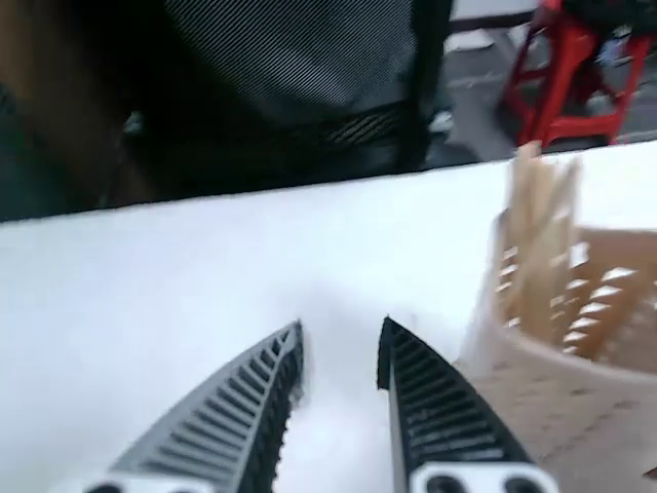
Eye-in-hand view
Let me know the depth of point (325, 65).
It's about 0.59 metres away.
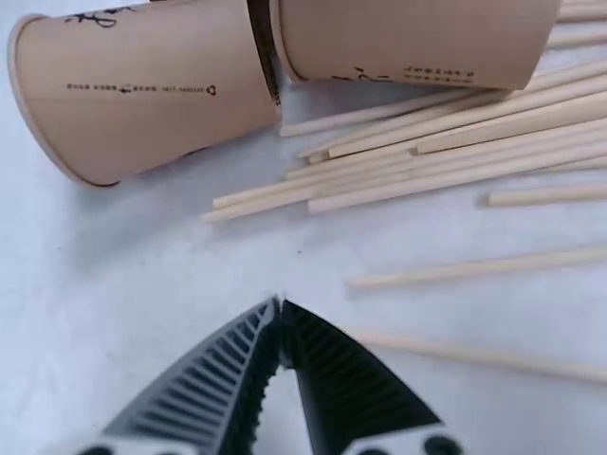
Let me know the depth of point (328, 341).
It's about 0.11 metres away.
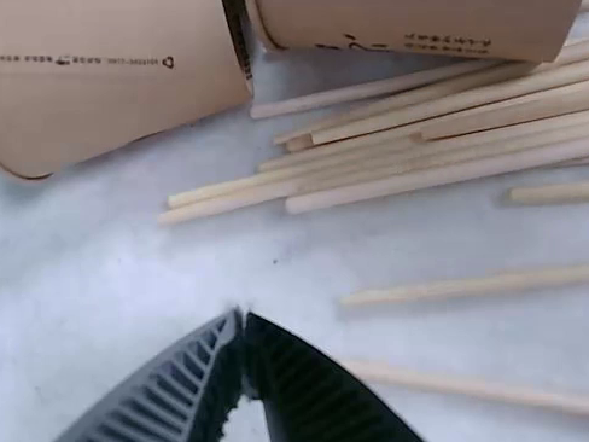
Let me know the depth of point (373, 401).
It's about 0.10 metres away.
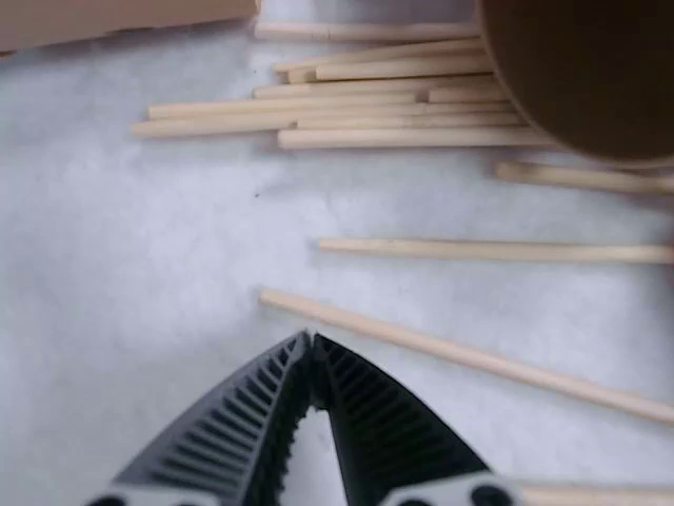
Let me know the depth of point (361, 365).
It's about 0.12 metres away.
